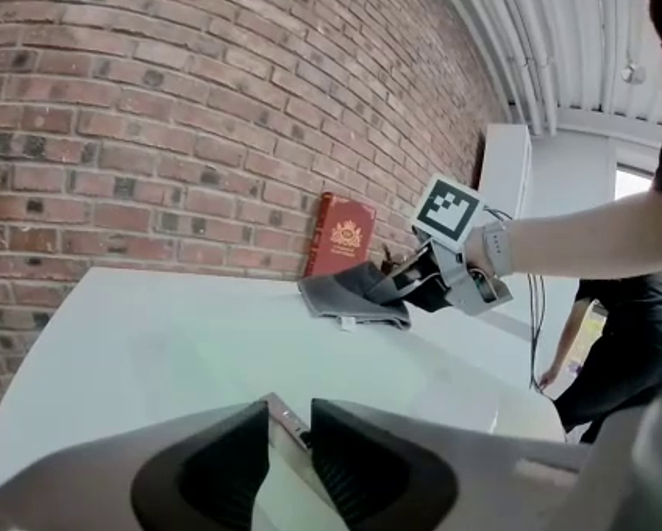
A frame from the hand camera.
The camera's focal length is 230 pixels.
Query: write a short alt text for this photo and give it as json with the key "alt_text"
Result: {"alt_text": "a person's arm with a handheld gripper reaching over a white table in a room with a brick wall"}
Query: what depth is the cloth near x=345, y=300 at
Measure in mm.
Result: From where the picture was taken, the cloth near x=345, y=300 is about 347 mm away.
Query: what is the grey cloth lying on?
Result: the white table
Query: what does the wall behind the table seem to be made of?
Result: it looks like it's made of reddish bricks.
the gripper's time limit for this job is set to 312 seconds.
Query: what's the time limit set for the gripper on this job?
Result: the time limit is 312 seconds.
